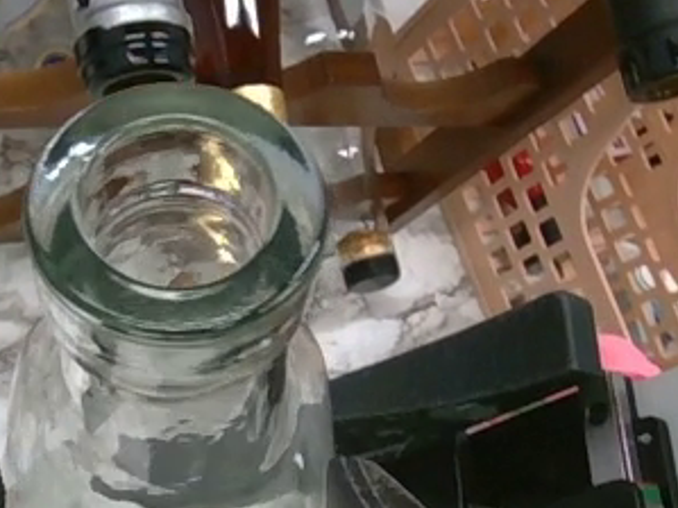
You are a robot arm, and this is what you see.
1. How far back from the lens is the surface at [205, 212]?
10.6 centimeters
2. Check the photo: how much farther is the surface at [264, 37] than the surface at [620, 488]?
16.8 centimeters
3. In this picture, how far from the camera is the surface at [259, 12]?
38.4 centimeters
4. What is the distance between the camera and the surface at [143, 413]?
12.4 centimeters
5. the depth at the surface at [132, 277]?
10.4 centimeters
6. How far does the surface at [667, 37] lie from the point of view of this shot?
33.4 centimeters
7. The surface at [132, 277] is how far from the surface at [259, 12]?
29.5 centimeters
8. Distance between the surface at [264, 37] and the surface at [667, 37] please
14.2 centimeters
